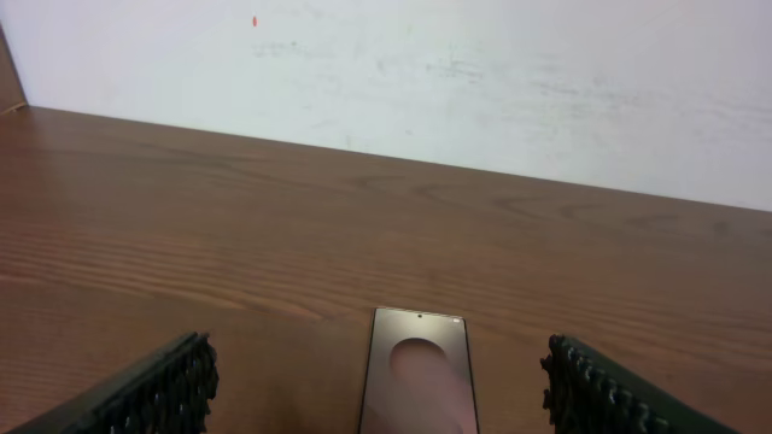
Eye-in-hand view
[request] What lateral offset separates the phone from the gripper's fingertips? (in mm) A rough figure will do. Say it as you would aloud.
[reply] Right: twenty-two millimetres
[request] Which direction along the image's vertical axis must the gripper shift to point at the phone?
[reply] Down
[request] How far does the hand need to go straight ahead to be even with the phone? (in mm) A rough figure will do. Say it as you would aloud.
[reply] One hundred twenty-five millimetres
